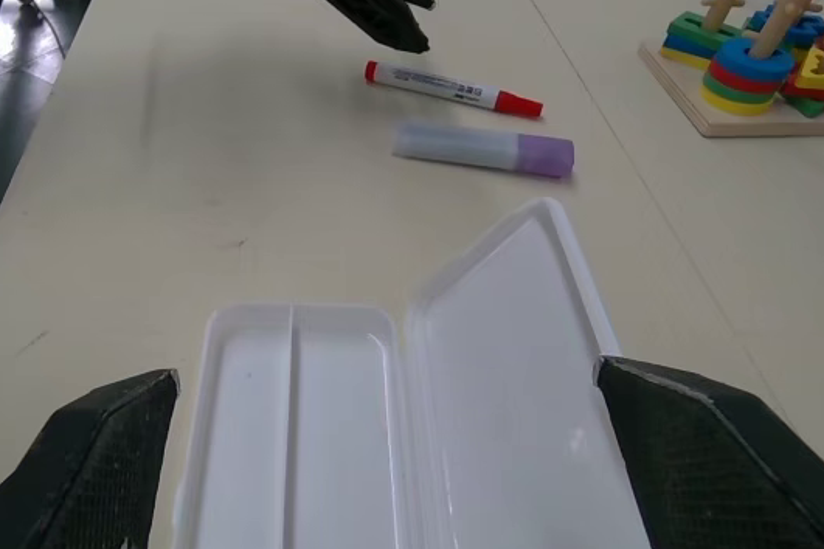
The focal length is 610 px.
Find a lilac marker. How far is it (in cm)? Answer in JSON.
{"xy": [491, 149], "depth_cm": 38.0}
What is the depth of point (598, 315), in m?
0.190
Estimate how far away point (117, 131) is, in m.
0.413
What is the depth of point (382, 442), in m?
0.260
